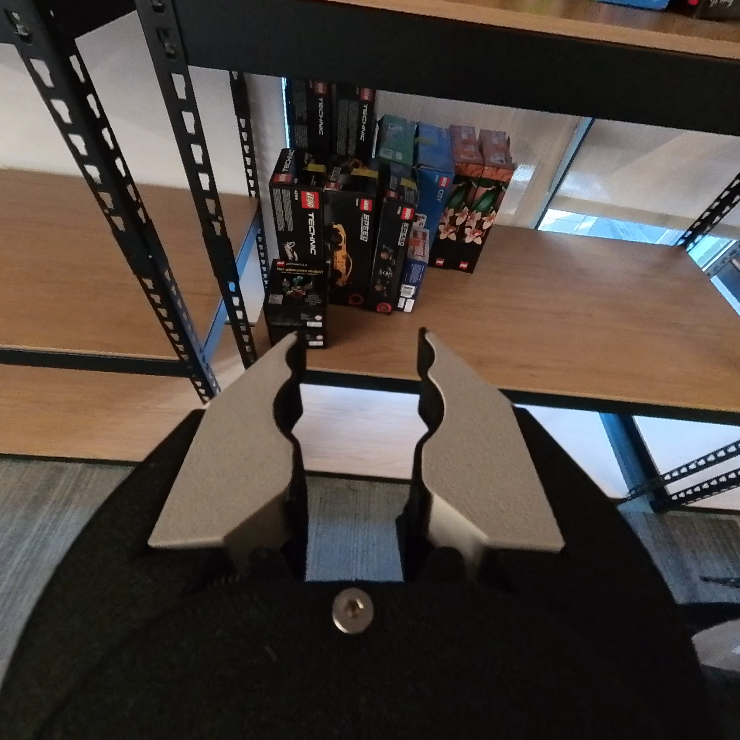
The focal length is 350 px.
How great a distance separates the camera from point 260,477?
7.4 cm

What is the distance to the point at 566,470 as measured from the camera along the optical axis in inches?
3.01

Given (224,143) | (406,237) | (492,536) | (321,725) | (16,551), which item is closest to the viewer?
(321,725)

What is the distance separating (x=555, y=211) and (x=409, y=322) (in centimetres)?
75.6

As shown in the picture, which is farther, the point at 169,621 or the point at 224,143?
the point at 224,143

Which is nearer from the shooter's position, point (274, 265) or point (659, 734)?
point (659, 734)

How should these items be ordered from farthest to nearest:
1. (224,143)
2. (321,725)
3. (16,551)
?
(16,551)
(224,143)
(321,725)

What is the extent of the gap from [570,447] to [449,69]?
1318 mm

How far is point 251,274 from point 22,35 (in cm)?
98.7

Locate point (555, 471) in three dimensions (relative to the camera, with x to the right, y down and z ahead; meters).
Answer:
(0.039, 0.022, 0.076)

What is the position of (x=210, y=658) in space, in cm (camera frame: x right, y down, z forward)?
(-2.1, 3.7, 4.6)

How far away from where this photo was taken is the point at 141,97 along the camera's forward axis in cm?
85.1

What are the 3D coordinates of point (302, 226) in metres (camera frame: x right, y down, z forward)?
(-0.126, -0.266, 0.642)

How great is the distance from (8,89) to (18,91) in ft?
0.076

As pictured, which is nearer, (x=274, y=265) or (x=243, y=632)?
(x=243, y=632)

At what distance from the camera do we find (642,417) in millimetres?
1425

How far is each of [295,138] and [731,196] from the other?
3.843 ft

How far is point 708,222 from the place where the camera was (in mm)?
1030

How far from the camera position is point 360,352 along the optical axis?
2.384 ft

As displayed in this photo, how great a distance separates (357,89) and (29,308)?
29.95 inches

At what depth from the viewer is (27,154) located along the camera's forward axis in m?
0.961

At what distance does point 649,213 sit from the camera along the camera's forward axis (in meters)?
1.123

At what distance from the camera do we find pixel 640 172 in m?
1.030
